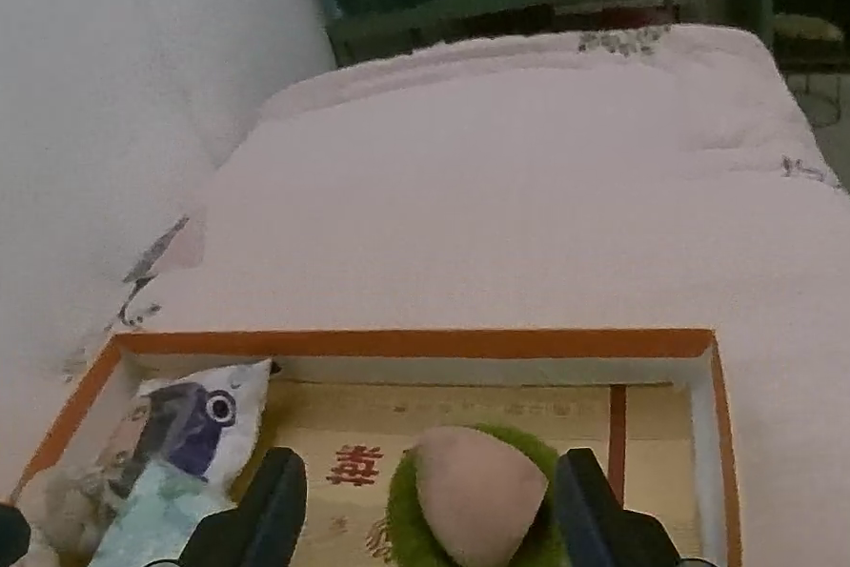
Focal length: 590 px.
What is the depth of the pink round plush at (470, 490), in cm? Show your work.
Physical size ≈ 3.8 cm
Endpoints: (440, 543), (499, 440)
Apparent size = √((499 - 440)² + (543 - 440)²) = 119 px
Distance from the camera = focal length · physical size / apparent size = 590 · 3.8 / 119 = 18.8 cm
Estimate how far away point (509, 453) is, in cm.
18.2
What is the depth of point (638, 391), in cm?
22.6
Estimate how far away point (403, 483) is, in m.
0.201
